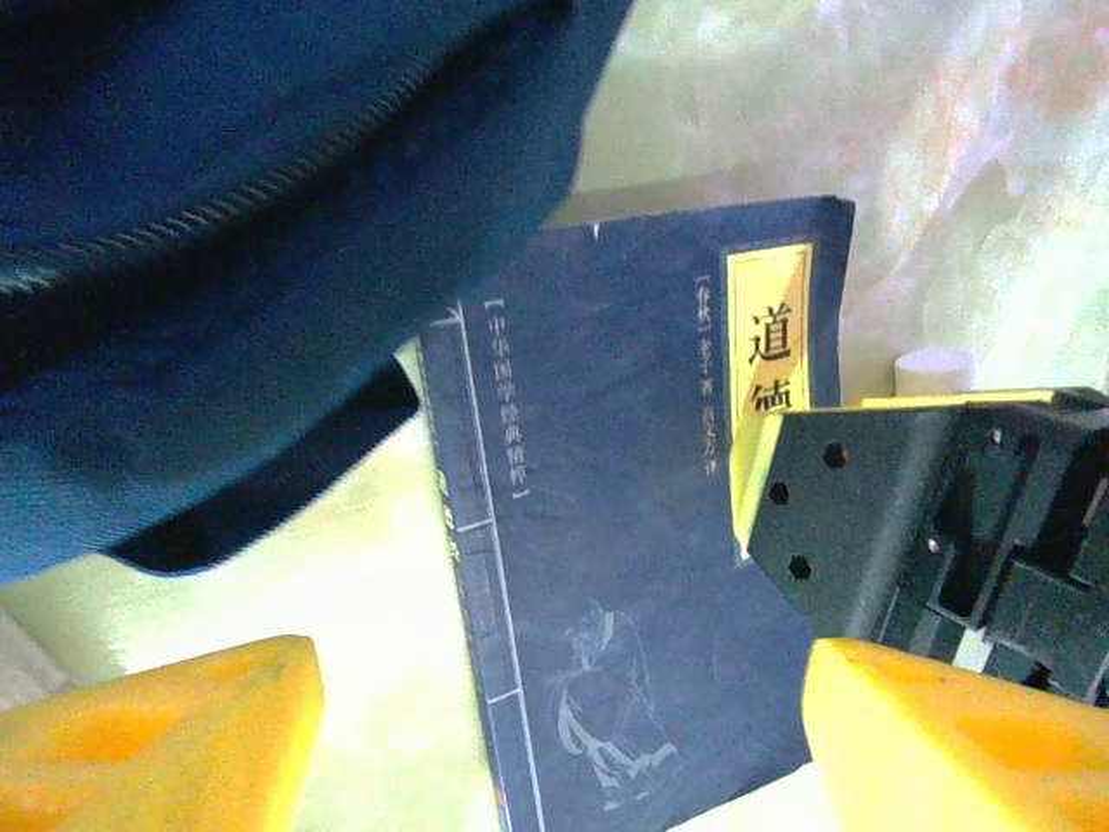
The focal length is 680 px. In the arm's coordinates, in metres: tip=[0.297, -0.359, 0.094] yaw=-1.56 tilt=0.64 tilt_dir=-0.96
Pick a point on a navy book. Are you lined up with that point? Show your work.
Navy book: at (591, 377)
Going straight down, the gripper lands at: (394, 493)
Offset right in the picture ≈ 0.049 m
Offset up in the picture ≈ 0.026 m
Picture right, in the arm's axes = (cos(yaw), sin(yaw)) = (cos(-1.56), sin(-1.56)) = (0.011, -1.000)
Picture up, in the arm's axes = (-sin(yaw), cos(yaw)) = (1.000, 0.011)
Move = offset right · picture right + offset up · picture up = 0.049 · (0.011, -1.000) + 0.026 · (1.000, 0.011) = (0.027, -0.049) m
Target = tip + move = (0.297, -0.359) + (0.027, -0.049) = (0.324, -0.408) m
Length of the move = √(0.027² + (-0.049)²) = 0.056 m
Lined up (within 0.02 m)? 0.056 ≥ 0.02, so no
